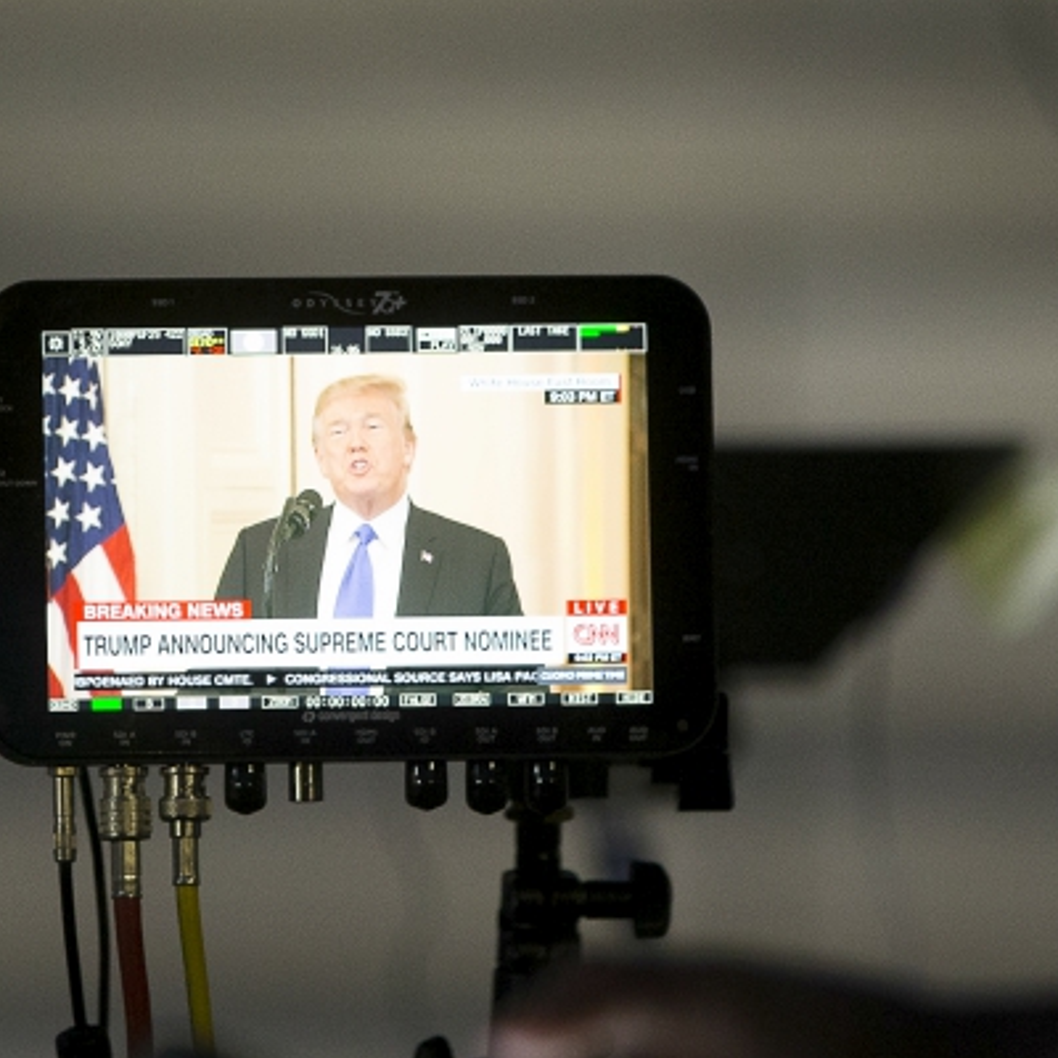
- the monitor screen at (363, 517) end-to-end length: 18.9cm
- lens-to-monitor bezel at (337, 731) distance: 65.2cm
